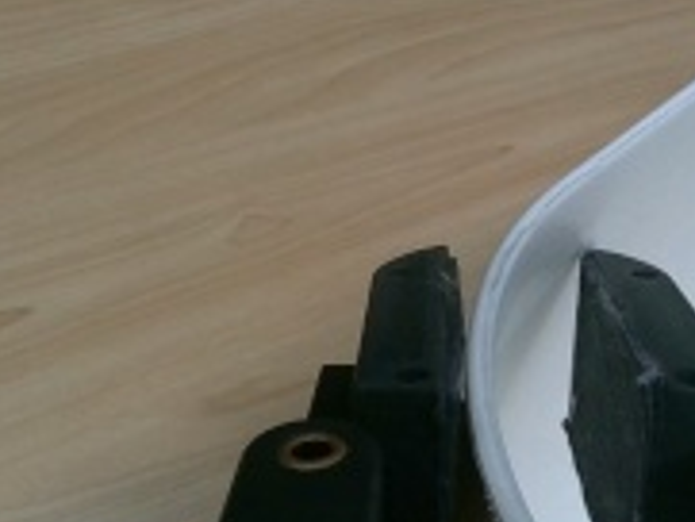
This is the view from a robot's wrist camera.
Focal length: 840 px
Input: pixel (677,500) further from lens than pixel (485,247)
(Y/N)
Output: N.
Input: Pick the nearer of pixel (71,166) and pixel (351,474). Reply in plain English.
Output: The closer one is pixel (351,474).
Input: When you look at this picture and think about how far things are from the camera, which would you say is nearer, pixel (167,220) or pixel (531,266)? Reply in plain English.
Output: Going with pixel (531,266).
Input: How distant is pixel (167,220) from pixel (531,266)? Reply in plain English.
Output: The distance is about 18.6 cm.
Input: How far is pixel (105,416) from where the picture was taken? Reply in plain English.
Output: Somewhere near 23.5 cm.
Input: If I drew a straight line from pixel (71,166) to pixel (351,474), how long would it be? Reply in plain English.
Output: The distance is about 25.0 cm.
